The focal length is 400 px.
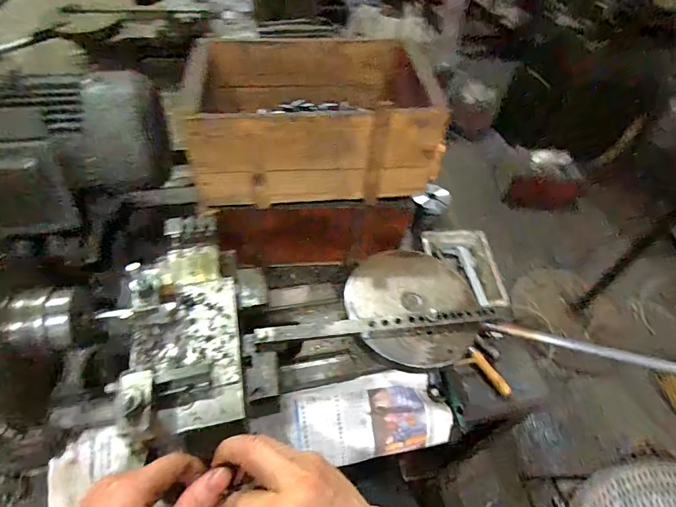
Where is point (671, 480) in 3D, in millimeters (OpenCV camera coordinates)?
(519, 354, 618)

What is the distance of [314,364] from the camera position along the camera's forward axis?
0.522 m

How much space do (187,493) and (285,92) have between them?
62.6cm

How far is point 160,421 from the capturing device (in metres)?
0.389

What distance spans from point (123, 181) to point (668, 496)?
1020mm

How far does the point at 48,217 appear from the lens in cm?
61.7

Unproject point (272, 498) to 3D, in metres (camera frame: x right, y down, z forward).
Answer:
(-0.041, 0.153, 0.247)

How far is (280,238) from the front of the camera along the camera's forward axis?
0.759 m

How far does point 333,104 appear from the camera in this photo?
73.1 centimetres

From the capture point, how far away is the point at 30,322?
0.396 meters

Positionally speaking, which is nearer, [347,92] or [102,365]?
[102,365]

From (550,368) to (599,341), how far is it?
416 millimetres

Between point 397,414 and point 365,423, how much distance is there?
4.9 cm

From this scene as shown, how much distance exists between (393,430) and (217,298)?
0.319 m

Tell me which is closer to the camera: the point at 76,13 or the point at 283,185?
the point at 283,185

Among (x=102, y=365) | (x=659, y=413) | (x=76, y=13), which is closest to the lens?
(x=102, y=365)

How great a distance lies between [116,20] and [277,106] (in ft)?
2.565

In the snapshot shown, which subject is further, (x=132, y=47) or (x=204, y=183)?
(x=132, y=47)

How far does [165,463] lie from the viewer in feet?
0.861

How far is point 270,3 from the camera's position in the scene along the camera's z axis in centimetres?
110.2

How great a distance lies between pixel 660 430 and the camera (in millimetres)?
1450

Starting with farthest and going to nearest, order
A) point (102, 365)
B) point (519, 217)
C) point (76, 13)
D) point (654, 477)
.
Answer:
point (519, 217) → point (76, 13) → point (654, 477) → point (102, 365)

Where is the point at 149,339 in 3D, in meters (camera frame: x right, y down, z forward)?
(-0.212, 0.097, 0.446)
